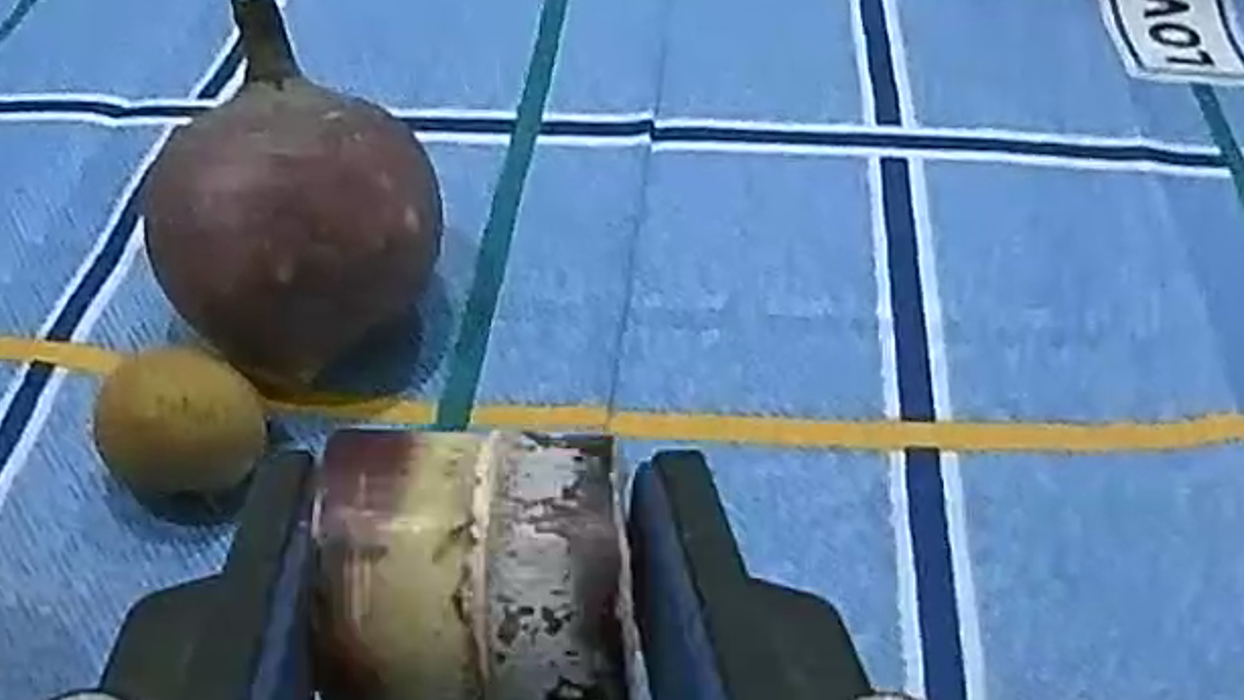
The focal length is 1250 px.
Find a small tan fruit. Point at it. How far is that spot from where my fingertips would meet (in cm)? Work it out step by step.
Where the fingertips would meet: pixel (479, 509), depth: about 12.9 cm
Small tan fruit: pixel (179, 421), depth: about 18.4 cm
Ahead = object depth - fingertip depth = 18.4 - 12.9 = 5.5 cm
Right of the fingertips: about -4.5 cm
Down from the fingertips: about 0.2 cm
Straight-line distance = sqrt(ahead^2 + right^2 + down^2) = sqrt(5.5^2 + (-4.5)^2 + 0.2^2) = 7.1 cm
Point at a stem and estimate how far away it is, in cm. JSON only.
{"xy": [270, 63], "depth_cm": 21.1}
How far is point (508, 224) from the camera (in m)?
0.239
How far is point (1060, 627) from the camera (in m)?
0.149
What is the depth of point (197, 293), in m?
0.198
